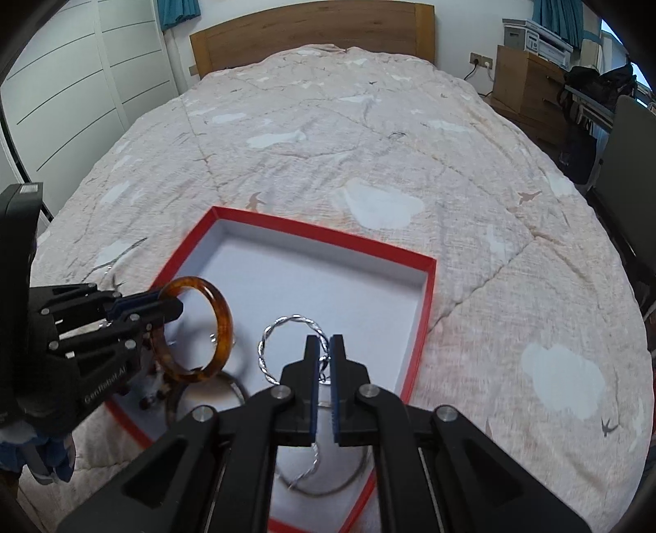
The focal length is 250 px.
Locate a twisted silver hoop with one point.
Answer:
(286, 340)

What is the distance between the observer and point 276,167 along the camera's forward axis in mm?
332

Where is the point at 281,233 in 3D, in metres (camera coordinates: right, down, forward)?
(-0.037, -0.036, 0.212)

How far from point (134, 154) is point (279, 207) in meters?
0.628

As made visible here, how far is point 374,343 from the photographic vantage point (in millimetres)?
175

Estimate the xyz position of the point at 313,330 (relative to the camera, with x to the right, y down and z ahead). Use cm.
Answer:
(-0.8, 4.0, 18.4)

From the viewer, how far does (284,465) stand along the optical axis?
130 mm

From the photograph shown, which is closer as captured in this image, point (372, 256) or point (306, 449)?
point (306, 449)

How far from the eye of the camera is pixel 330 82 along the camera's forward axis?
679 mm

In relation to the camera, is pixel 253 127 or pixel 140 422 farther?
pixel 253 127

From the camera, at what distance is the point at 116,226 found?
0.298 metres

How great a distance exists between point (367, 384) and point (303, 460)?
10.2 cm

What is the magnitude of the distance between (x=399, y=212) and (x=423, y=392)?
6.94 inches

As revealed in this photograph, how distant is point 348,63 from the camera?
2.604 feet

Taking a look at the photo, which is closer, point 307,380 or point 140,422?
point 307,380

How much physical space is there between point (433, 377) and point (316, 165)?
30.0 centimetres

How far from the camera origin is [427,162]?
0.316m

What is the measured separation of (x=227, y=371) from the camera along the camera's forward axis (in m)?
0.169
